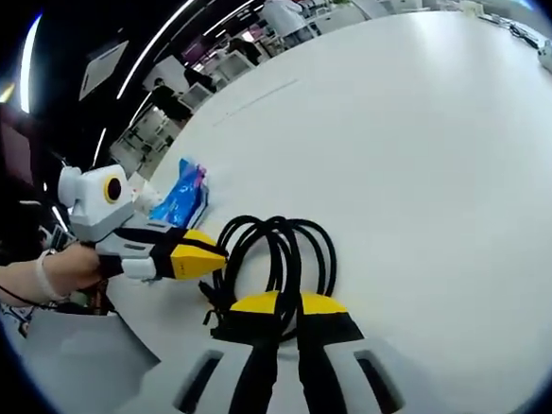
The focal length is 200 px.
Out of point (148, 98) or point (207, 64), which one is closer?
point (207, 64)

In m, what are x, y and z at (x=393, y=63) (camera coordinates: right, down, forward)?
(0.199, -0.248, 0.233)

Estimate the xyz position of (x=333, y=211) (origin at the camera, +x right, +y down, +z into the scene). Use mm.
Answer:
(48, 4, 163)

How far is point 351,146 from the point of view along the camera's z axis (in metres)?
0.191

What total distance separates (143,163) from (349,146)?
5423mm

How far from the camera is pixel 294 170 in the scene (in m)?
0.220

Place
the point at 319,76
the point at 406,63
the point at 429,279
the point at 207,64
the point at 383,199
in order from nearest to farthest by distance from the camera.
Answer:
the point at 429,279 → the point at 383,199 → the point at 406,63 → the point at 319,76 → the point at 207,64

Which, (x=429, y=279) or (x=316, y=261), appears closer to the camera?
(x=429, y=279)

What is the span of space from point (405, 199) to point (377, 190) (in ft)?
0.085

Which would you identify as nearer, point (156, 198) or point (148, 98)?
point (156, 198)

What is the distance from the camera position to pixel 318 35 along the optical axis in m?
1.978

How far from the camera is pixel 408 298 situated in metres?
0.094

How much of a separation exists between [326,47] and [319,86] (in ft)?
1.095

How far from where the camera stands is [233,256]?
0.184 meters

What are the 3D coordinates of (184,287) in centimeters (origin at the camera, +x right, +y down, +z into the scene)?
(-11.7, 10.3, 22.2)

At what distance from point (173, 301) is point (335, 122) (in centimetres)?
31.5

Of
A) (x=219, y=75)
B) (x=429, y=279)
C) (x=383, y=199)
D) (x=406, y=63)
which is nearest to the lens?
(x=429, y=279)

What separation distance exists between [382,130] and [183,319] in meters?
0.308

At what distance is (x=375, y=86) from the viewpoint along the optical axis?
224 millimetres

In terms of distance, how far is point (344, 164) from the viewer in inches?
7.20

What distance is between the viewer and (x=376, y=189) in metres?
0.149

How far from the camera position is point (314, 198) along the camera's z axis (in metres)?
0.183

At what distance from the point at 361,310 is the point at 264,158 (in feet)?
0.730
